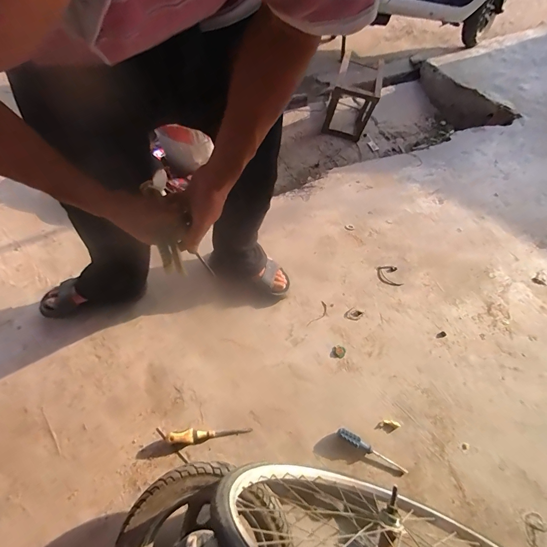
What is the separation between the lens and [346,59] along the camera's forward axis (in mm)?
1696

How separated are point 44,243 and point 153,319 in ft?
1.98

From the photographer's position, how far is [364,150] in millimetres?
1835

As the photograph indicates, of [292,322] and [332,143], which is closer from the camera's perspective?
[292,322]

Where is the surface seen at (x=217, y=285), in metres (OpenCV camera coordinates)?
(-0.181, 0.037, 1.074)

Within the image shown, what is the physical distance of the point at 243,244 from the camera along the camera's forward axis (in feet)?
3.49

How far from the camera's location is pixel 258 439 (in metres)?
0.87

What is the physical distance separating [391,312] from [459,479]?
47.5 centimetres

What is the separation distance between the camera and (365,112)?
1.92 metres

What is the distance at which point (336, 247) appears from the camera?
3.929ft

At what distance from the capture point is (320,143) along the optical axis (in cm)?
184.3

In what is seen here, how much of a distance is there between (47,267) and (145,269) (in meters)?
0.44

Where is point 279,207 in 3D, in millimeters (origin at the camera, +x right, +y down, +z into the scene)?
(25, -268, 1344)

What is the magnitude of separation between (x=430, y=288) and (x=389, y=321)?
8.04 inches

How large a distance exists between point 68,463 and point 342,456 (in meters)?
0.69

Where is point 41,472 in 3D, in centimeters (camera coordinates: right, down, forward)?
(-56.5, 48.4, 80.8)

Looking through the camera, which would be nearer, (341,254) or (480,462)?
(480,462)

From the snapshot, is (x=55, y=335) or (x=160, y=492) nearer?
(x=160, y=492)

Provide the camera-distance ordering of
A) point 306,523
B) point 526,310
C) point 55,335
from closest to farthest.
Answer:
point 306,523
point 55,335
point 526,310

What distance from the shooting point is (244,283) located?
1.08 m

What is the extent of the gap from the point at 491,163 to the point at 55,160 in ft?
5.62

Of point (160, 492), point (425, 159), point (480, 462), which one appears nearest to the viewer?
point (160, 492)

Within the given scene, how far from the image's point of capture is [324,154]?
1782 millimetres
